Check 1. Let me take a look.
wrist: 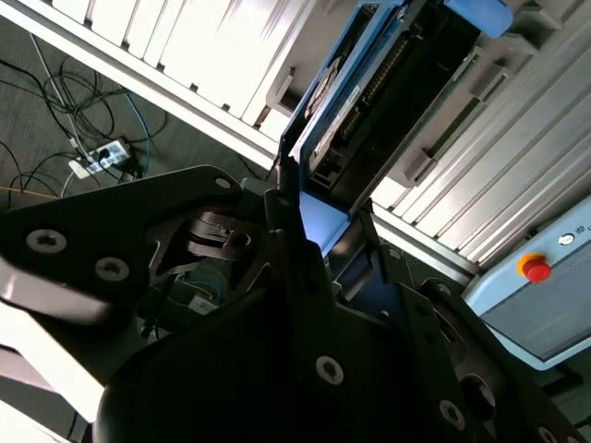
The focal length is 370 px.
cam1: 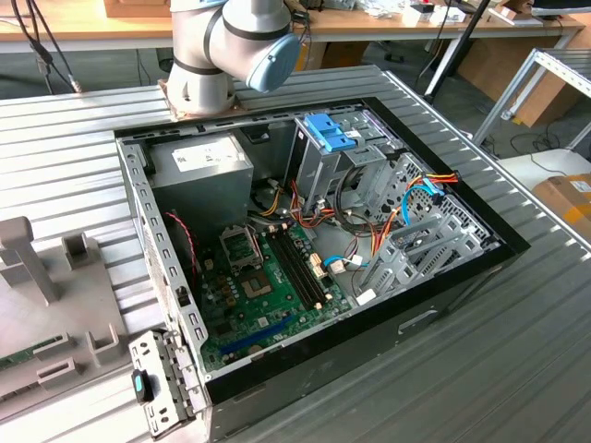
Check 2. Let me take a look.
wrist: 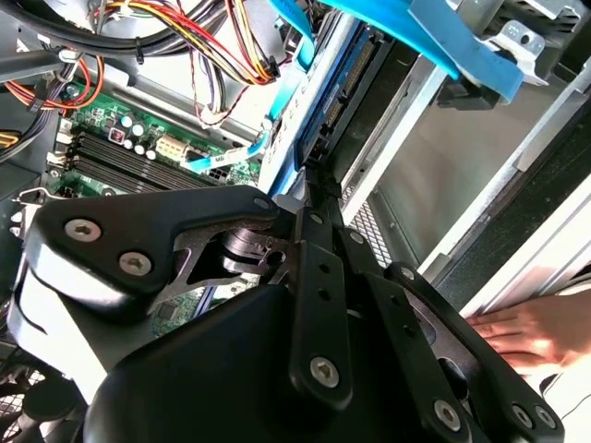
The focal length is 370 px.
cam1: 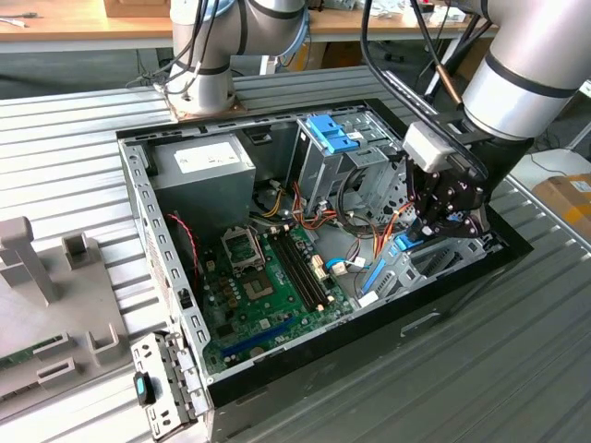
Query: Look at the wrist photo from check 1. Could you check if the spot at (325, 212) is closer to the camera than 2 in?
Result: No.
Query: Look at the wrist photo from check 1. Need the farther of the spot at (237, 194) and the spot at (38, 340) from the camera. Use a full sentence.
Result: Of the spot at (237, 194) and the spot at (38, 340), the camera is farther from the spot at (237, 194).
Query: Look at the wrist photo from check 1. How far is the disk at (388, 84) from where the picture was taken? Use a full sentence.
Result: Looking through the camera, the disk at (388, 84) is about 4.8 in away.
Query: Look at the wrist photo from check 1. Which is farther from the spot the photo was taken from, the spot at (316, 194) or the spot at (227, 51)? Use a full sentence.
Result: Of the spot at (316, 194) and the spot at (227, 51), the more distant from the viewpoint is the spot at (227, 51).
